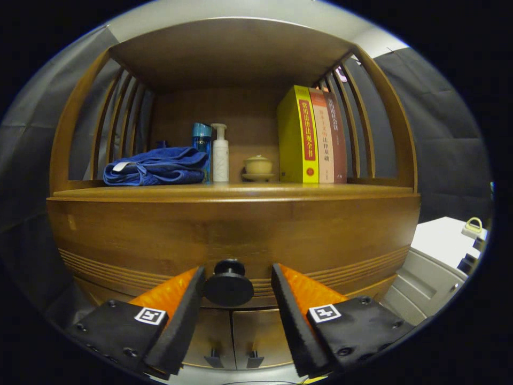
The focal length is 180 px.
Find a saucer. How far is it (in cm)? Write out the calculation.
Location: (256, 177)
Opposite edges: (242, 176), (273, 176)
Size in the image = 273 - 242 = 31 px
Physical size ≈ 8.3 cm
Distance = focal length * physical size / size in the image = 180 * 8.3 / 31 = 48.2 cm
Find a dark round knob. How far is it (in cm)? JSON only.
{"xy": [227, 289], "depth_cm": 12.5}
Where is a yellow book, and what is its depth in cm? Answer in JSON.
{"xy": [299, 164], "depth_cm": 37.4}
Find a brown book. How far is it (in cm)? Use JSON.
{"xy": [332, 103], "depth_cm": 33.5}
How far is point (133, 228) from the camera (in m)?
0.157
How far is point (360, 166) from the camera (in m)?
0.323
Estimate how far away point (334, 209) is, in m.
0.163
